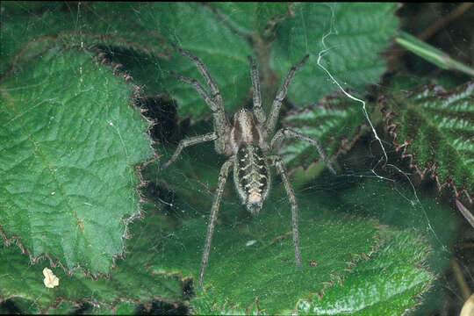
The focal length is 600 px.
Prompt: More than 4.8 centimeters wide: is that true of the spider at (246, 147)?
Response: No

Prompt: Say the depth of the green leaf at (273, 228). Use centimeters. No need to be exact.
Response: 7 centimeters

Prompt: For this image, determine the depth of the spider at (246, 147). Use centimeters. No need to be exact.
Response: 7 centimeters

